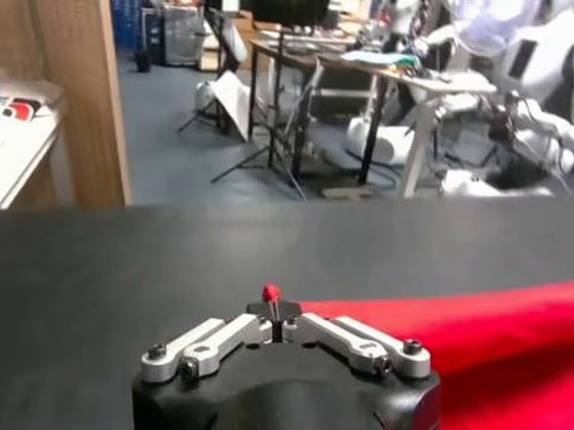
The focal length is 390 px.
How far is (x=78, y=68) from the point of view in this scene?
2.723ft

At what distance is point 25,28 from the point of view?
0.982 meters

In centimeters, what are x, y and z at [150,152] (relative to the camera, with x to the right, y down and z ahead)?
(-99.6, -45.4, 272.5)

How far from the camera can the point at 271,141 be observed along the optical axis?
2.276 meters

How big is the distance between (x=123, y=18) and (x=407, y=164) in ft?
20.142

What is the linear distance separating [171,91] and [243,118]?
167.2cm

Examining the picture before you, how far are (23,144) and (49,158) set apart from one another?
29.8 cm

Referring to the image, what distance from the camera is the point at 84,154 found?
92.2 cm

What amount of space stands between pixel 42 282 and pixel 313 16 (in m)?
1.896

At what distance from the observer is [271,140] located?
2.276m

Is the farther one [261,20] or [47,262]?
[261,20]

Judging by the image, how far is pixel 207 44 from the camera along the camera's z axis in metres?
5.103

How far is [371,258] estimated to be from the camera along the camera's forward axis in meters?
0.429

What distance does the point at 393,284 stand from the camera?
39.5cm

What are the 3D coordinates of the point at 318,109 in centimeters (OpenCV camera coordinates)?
(30.9, -105.9, 389.3)

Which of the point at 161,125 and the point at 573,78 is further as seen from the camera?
the point at 161,125

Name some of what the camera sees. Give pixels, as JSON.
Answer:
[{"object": "small red tuft", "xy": [271, 292]}]

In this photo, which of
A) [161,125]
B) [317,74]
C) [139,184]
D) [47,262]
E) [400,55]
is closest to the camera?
[47,262]
